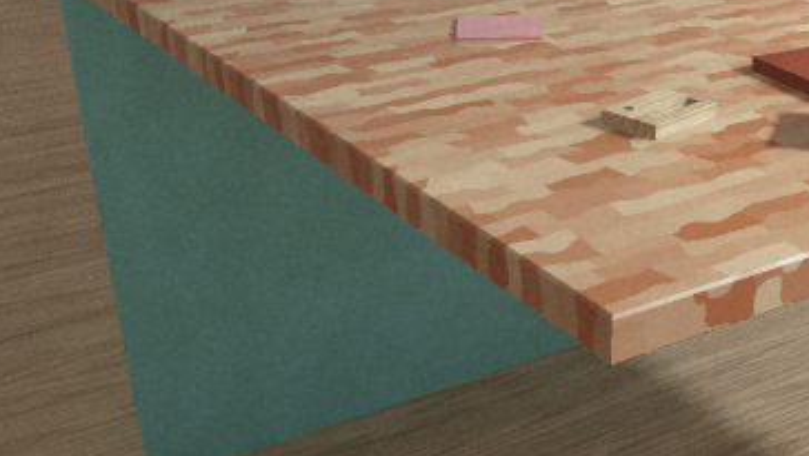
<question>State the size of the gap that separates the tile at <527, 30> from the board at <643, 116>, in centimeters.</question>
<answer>19.0</answer>
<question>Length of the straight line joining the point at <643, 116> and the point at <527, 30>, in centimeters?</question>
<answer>26.8</answer>
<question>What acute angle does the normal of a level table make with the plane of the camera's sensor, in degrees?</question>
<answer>24</answer>
